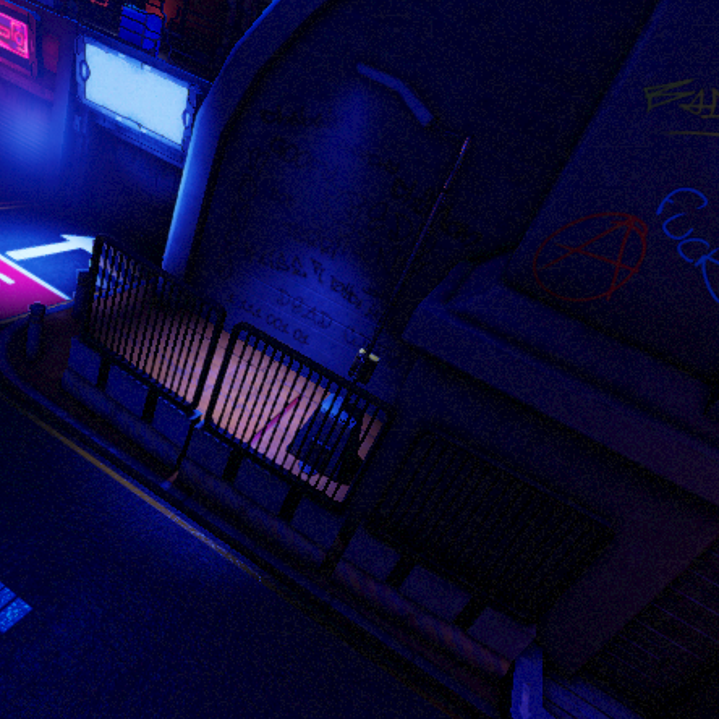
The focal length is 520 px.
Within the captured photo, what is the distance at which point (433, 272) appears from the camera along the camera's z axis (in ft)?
32.2

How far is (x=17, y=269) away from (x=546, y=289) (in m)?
10.9

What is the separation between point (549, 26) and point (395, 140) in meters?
2.78

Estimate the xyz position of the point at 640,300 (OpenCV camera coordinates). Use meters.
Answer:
(3.12, -0.68, 6.14)

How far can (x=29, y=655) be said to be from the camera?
526 cm

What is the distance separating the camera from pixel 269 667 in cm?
625

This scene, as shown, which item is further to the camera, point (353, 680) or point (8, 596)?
point (353, 680)

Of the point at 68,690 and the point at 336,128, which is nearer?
the point at 68,690

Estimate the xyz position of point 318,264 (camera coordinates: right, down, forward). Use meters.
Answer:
(-0.89, -1.96, 10.50)

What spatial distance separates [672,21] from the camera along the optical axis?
519 centimetres

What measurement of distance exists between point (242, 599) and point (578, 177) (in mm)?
6566

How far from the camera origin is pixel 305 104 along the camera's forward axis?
947cm

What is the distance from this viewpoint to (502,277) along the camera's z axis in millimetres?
6830

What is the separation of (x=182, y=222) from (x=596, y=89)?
8017 millimetres

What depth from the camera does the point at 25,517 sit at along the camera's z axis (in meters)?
6.42

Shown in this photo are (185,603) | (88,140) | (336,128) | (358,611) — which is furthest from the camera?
(88,140)

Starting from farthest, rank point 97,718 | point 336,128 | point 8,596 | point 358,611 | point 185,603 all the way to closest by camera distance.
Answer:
point 336,128
point 358,611
point 185,603
point 8,596
point 97,718

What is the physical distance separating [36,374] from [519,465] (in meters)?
7.64

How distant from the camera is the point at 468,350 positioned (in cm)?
624

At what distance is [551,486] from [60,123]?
1483 cm

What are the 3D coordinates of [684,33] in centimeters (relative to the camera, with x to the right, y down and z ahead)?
(310, -316, 520)

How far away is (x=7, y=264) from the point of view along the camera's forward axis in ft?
35.6

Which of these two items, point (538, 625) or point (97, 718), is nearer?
point (97, 718)
